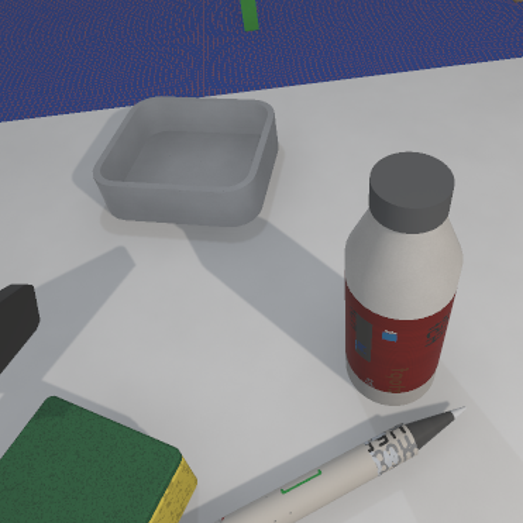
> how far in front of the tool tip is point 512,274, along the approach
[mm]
199 mm.
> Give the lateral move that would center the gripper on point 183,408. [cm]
6.6 cm to the left.
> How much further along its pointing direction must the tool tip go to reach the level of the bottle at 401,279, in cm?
8.6 cm.
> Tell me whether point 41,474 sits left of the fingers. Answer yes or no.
Yes.
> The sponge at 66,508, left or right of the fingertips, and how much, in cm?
9.6 cm to the left.
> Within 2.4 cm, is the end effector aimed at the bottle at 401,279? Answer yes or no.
No.
